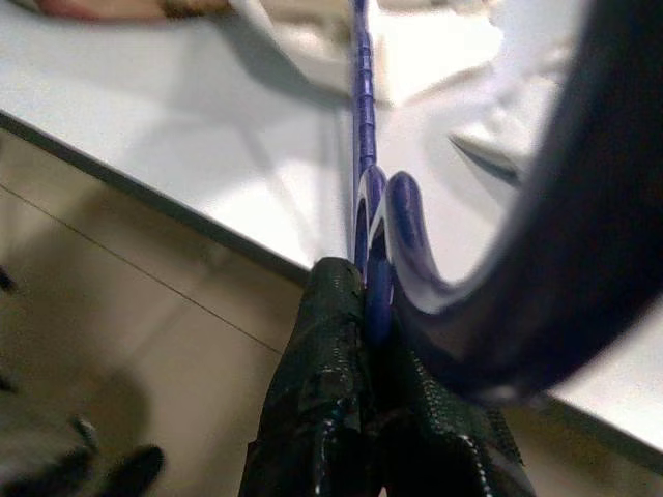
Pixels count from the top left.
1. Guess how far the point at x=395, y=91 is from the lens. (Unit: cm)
Approximately 27.7 cm.
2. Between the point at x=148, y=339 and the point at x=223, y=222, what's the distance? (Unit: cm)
~77.3 cm
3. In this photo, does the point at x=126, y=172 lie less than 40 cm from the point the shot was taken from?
Yes
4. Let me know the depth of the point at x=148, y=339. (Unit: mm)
869 mm from the camera.
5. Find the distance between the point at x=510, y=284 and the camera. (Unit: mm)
Maybe 62 mm.
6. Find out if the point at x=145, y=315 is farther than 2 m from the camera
No
